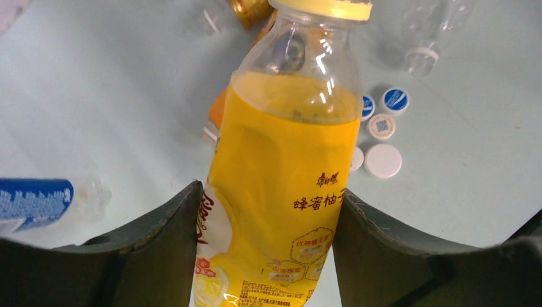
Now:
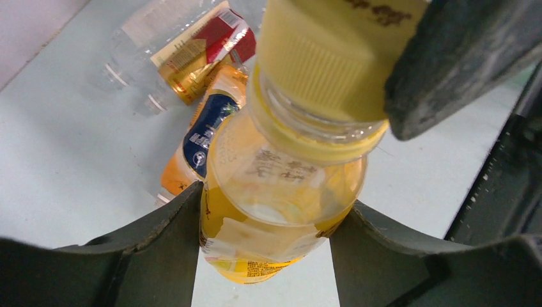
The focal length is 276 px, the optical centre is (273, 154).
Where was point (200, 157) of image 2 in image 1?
hidden
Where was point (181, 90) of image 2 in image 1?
[242, 11]
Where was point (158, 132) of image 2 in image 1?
[208, 57]
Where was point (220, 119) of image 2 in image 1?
hidden
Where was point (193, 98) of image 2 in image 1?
[253, 22]
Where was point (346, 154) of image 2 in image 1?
moved
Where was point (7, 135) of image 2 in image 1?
[56, 35]
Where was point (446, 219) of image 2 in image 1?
[525, 218]
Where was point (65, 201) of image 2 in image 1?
[110, 116]
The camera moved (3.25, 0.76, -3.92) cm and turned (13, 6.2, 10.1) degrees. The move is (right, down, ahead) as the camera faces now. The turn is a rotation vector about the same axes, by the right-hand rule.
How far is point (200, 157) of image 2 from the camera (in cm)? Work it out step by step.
Match in image 1: hidden, so can't triangulate
Depth ≈ 33.0 cm
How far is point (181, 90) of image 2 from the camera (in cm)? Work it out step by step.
Match in image 1: (242, 11)
Lens distortion: small
Without the rotation = (242, 11) rotated by (-13, -6.2, -10.1) degrees = (197, 90)
Disparity in x = 197 - 181 = 16 px
Pixels from centre = 197 - 273 = -76 px
Depth = (focal length * move right - pixels from centre * move ahead) / disparity = (276 * 3.25 - (-76) * (-3.92)) / 16 = (897 - 297.92) / 16 = 599.08 / 16 = 37.4 cm
